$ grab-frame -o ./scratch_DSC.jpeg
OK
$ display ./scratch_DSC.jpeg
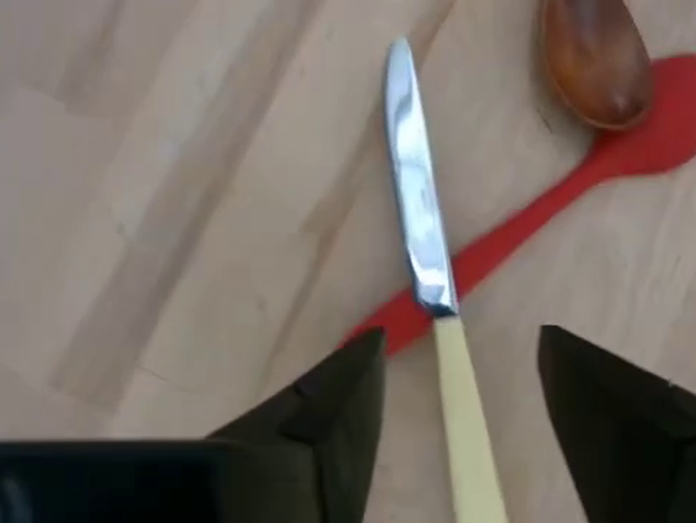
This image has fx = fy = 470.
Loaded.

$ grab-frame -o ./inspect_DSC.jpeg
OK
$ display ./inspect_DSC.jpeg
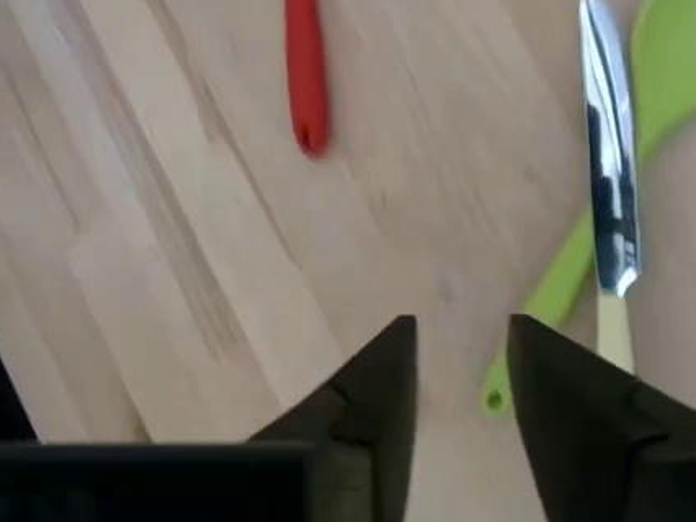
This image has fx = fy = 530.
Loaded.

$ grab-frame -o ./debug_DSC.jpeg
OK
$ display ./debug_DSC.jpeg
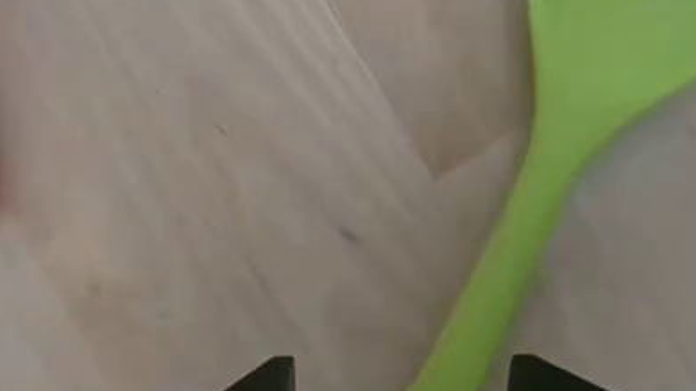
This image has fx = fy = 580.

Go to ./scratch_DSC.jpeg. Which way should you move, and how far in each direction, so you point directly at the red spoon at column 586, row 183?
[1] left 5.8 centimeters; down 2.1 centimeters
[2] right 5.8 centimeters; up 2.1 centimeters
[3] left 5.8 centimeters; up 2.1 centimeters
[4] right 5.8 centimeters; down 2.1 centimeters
[2]
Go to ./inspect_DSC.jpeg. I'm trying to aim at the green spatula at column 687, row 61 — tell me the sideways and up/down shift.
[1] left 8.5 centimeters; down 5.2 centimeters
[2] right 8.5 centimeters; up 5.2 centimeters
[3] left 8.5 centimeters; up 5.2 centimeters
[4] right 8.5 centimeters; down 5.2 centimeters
[2]
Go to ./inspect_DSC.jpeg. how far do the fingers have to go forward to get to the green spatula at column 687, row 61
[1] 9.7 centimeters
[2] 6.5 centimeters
[1]
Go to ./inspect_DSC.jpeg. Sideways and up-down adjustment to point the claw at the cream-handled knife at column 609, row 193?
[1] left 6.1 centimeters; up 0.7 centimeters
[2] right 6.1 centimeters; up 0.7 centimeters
[2]
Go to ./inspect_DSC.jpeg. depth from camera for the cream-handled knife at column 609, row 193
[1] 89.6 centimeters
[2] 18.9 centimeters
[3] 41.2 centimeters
[2]
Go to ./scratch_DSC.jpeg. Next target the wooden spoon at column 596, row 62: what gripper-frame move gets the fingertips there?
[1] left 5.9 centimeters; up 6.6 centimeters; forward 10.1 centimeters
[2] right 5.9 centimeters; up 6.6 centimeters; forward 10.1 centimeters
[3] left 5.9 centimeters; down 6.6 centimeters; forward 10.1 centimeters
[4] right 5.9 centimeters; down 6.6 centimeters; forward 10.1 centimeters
[2]
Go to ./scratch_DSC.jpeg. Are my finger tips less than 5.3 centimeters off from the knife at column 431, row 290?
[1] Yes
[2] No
[2]
